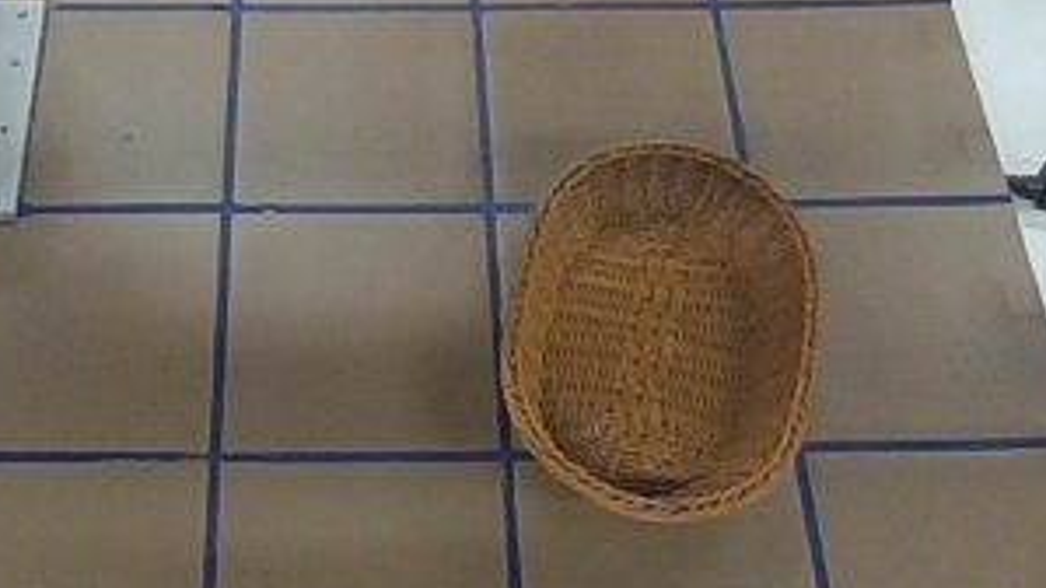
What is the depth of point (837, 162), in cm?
120.2
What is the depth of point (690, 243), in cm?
114.3
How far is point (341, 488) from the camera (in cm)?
105.0
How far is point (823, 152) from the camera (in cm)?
121.0
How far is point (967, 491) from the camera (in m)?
1.042
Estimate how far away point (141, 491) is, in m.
1.051
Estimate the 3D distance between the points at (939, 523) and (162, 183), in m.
0.721
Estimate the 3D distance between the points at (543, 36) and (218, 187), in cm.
35.9
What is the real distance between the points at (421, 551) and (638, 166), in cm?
38.5
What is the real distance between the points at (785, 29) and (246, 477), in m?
0.695
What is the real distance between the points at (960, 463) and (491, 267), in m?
0.417
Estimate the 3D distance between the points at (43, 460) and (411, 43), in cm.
53.3
